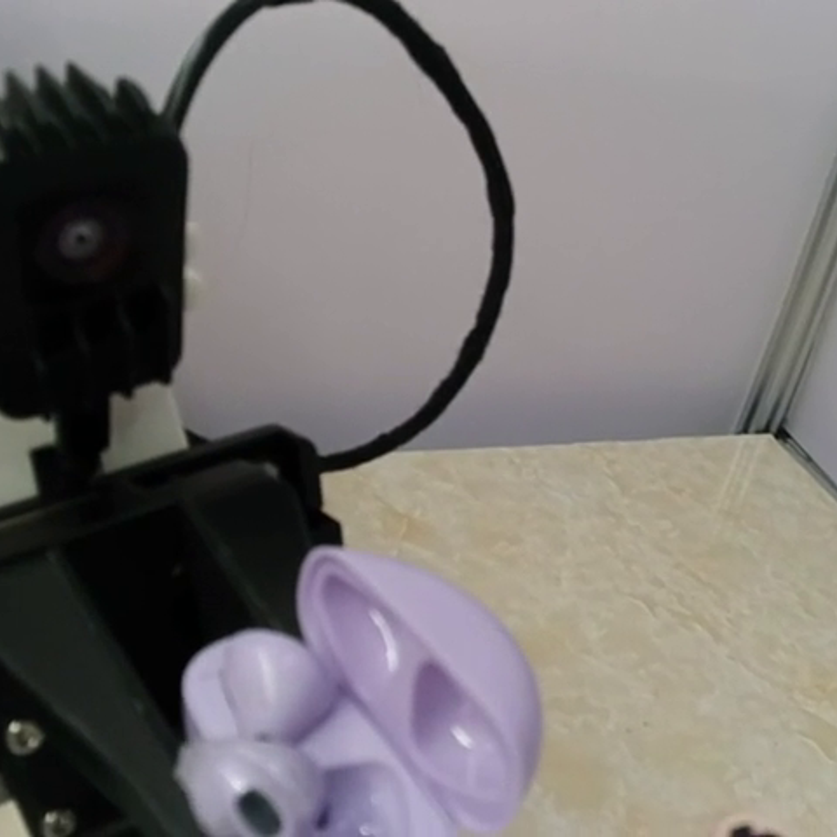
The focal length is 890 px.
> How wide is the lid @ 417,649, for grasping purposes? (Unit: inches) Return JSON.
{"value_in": 0.8}
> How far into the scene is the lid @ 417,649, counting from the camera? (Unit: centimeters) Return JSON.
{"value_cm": 10.9}
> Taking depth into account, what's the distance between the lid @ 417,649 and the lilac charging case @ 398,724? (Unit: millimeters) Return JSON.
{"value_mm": 11}
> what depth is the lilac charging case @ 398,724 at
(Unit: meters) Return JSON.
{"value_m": 0.110}
